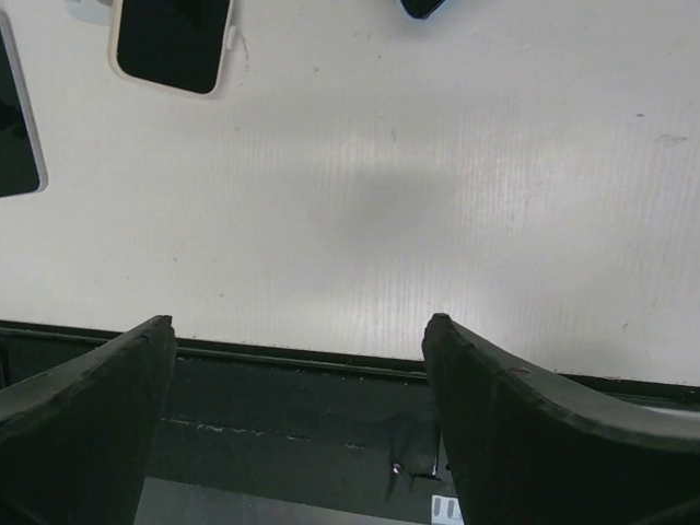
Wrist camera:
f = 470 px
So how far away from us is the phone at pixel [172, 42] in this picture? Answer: 30.5 cm
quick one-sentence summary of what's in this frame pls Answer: A wrist-camera view looking down at a mostly empty white surface with a few dark-screened, phone-like devices cut off at the top and left edges, and two dark gripper fingers at the bottom over a dark edge strip.
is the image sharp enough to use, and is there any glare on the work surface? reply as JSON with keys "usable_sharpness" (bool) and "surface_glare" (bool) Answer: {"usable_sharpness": true, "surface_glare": true}
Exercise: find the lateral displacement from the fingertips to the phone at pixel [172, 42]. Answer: 8.5 cm left
